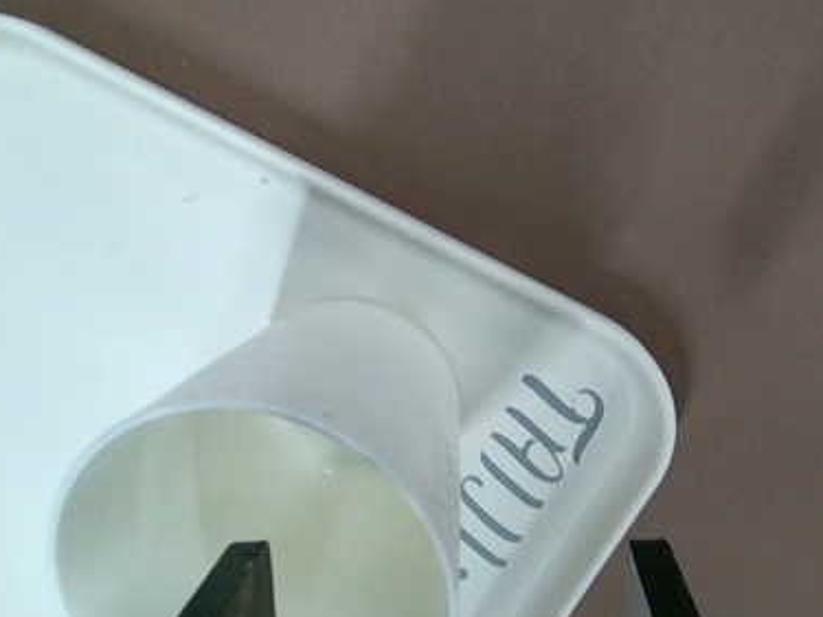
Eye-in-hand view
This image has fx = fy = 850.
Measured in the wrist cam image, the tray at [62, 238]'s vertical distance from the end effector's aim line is 59 mm up.
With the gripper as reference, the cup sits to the left.
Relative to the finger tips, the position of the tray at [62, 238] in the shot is higher.
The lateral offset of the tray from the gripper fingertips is 107 mm to the left.
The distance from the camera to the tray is 226 mm.
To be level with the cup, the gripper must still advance 55 mm.
